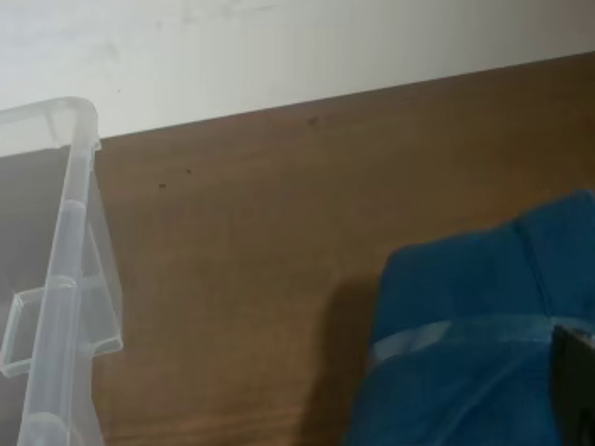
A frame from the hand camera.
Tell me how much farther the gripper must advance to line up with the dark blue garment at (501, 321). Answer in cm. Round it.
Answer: Still 11 cm.
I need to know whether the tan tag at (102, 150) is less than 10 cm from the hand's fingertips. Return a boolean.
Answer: There isn't a tan tag in this view.
